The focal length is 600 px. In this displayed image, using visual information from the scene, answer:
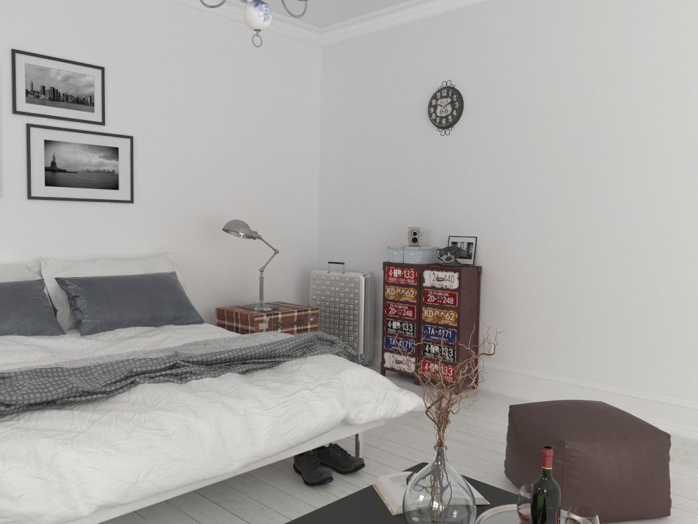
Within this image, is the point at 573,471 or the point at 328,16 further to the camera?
the point at 328,16

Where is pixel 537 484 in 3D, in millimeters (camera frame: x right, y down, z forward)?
(528, 621, 1693)

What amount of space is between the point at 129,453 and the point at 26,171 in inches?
103

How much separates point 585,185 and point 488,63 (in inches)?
47.2

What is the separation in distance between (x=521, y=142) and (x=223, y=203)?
2402mm

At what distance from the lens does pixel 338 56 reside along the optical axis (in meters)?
5.54

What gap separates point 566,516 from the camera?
175cm

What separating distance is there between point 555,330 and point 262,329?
2090mm

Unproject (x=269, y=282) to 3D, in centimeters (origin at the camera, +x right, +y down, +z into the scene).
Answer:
(-71, 19, 542)

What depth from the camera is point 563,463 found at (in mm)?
2482

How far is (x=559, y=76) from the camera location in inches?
161

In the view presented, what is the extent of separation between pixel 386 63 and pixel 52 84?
2.60 metres

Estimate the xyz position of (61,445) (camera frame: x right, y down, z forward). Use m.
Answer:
(-0.94, 0.60, 1.97)

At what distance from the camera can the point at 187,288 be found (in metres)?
4.82

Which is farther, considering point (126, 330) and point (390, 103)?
point (390, 103)

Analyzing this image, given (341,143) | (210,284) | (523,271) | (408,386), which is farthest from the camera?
(341,143)

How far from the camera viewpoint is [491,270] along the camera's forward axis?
4.51 m

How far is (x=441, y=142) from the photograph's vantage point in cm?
479

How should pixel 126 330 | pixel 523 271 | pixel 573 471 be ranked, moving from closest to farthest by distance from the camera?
pixel 573 471 < pixel 126 330 < pixel 523 271

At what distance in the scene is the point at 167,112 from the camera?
461 cm

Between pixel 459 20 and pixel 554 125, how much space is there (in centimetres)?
118

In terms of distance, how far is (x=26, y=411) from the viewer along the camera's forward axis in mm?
2229
